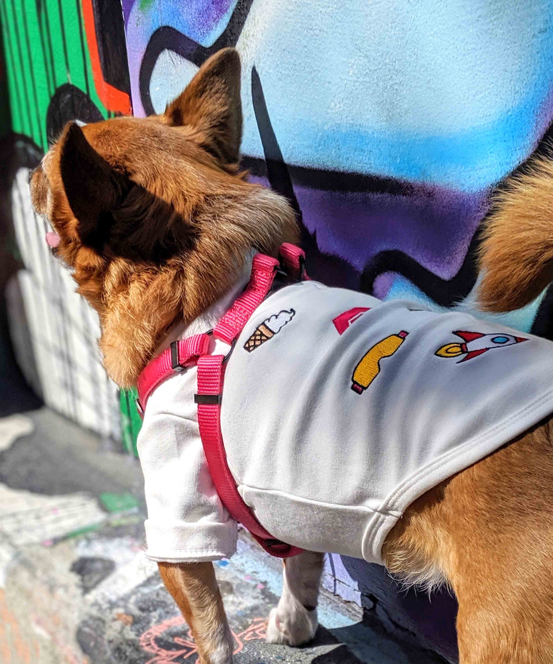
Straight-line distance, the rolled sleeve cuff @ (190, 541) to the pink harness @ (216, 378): 13.8 centimeters.
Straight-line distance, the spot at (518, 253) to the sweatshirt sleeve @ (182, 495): 33.3 centimeters.
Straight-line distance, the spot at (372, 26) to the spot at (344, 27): 3.8 centimeters.
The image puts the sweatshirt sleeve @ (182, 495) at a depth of 77.0 centimeters.
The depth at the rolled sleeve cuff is 76.7 centimeters.
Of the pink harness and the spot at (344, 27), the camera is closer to the pink harness.
